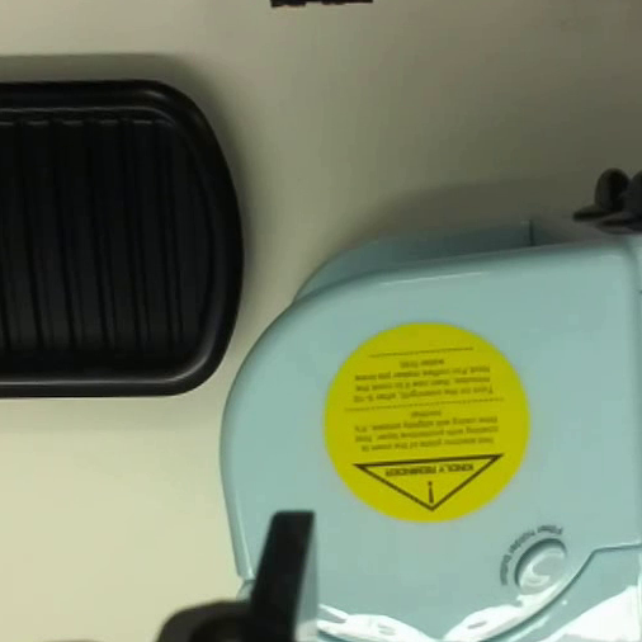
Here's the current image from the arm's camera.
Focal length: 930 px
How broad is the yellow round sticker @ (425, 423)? It's about 6.5 cm across.
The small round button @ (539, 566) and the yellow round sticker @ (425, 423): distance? About 6.1 cm.
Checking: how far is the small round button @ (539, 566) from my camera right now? About 30.5 cm from the camera.
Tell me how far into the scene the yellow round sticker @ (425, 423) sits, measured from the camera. 29.5 cm or so.
